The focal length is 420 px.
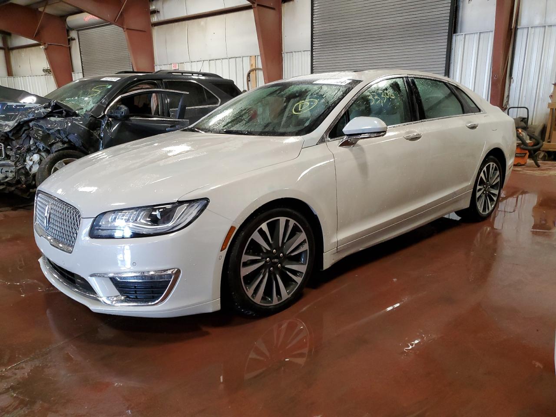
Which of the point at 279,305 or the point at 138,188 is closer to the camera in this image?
the point at 138,188

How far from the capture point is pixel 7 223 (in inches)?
174

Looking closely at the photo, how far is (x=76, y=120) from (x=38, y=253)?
1787 mm

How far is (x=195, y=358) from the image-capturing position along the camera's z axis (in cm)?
207

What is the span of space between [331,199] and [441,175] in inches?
48.7

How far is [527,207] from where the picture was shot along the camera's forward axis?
4648 millimetres

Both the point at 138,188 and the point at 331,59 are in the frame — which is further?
the point at 331,59

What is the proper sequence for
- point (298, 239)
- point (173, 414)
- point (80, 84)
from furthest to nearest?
1. point (80, 84)
2. point (298, 239)
3. point (173, 414)

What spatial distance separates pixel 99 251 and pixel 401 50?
28.1ft

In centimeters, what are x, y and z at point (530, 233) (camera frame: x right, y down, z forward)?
(225, 22, 378)

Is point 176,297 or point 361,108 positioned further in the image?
point 361,108

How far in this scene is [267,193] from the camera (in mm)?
2201

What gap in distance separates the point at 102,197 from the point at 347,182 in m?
1.38

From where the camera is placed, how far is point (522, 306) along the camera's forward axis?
98.6 inches

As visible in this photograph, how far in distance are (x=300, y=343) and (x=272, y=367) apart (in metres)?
0.24

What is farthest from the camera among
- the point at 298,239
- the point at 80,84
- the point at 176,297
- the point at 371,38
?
the point at 371,38

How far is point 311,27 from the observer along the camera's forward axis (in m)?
10.1

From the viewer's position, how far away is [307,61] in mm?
10430

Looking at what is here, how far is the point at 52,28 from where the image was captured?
15.1m

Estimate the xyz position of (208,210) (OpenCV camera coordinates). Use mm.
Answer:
(-330, 7, 2010)

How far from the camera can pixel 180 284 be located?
2.02 meters

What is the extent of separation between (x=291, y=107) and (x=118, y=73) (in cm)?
364

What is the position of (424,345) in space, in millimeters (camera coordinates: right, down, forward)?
(733, 688, 2125)
